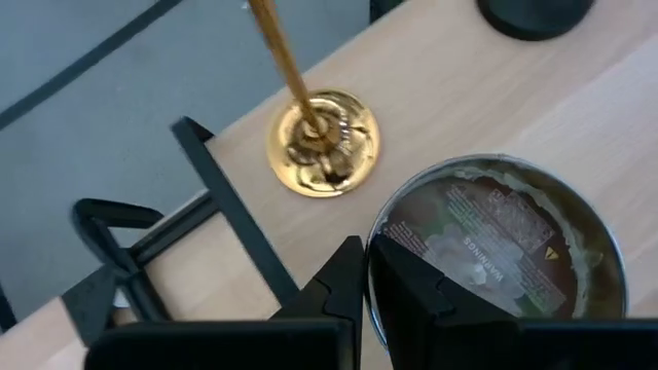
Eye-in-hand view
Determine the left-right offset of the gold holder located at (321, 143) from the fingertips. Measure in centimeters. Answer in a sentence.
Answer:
The lateral shift required before the jaws line up with the gold holder located at (321, 143) is 1.6 centimeters left.
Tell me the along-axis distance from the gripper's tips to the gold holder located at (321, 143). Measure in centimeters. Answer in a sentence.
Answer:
Only counting the approach direction, the gold holder located at (321, 143) is forward of the fingertip plane by 8.8 centimeters.
